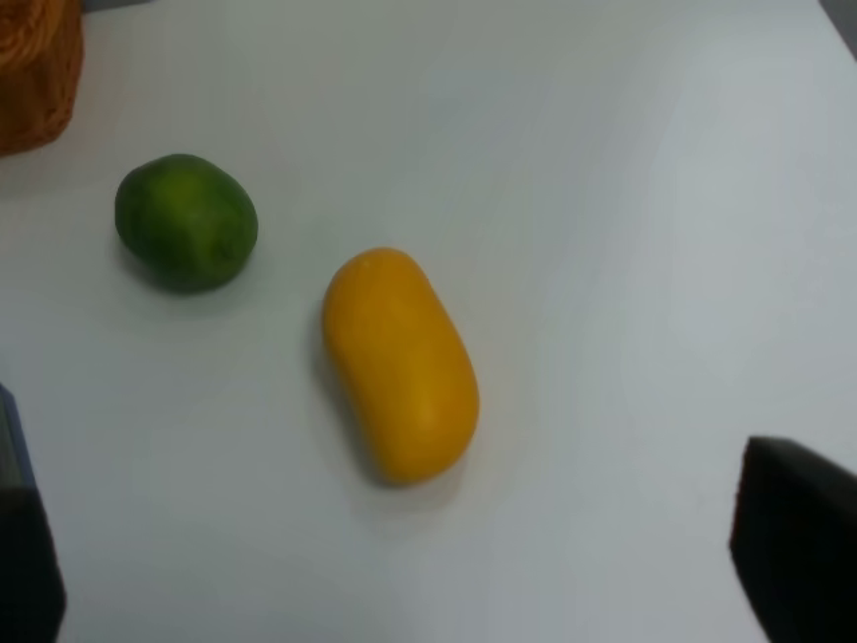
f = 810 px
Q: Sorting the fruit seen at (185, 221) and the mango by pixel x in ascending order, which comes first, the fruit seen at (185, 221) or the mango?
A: the fruit
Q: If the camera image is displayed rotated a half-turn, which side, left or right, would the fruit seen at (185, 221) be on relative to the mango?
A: right
